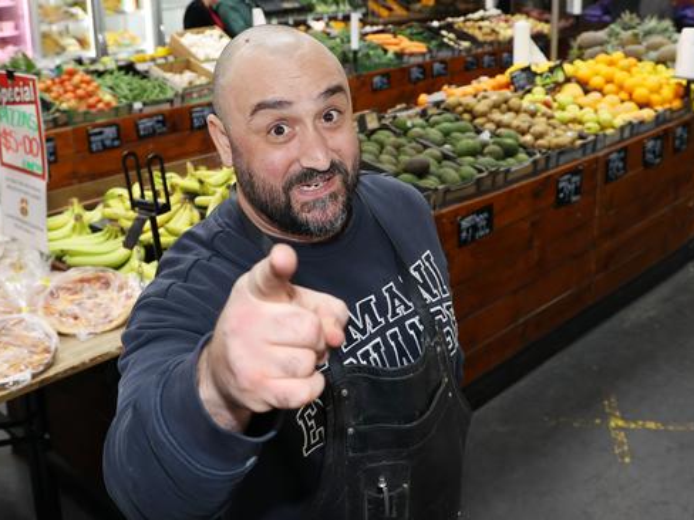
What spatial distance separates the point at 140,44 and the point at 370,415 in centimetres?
970

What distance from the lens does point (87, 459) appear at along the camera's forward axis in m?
3.61

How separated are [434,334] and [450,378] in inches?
4.1

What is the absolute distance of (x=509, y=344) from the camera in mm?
4443

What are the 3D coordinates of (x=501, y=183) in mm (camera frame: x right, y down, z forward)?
(744, -367, 4211)

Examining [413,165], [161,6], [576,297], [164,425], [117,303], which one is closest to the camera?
[164,425]

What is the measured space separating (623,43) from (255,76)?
19.9 ft

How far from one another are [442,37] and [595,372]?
5.56m

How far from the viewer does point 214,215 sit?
6.00 ft

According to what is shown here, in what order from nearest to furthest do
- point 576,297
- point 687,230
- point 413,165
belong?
point 413,165 → point 576,297 → point 687,230

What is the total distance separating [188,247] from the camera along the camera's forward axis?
5.80 ft

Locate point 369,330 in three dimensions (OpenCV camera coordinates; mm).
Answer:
(45, 144, 1775)

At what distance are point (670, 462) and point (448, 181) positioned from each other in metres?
1.57

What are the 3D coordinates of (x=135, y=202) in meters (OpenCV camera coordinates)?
(-0.75, -0.21, 3.09)

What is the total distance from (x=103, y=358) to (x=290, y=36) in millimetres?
1587

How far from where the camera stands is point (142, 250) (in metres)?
3.60

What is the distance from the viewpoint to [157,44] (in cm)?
1068

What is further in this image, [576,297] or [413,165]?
[576,297]

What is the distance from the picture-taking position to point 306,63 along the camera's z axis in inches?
61.9

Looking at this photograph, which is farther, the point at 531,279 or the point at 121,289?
the point at 531,279

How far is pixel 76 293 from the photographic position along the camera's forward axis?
3.19 m

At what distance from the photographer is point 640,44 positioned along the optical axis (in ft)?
22.6

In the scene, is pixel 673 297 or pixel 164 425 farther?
pixel 673 297
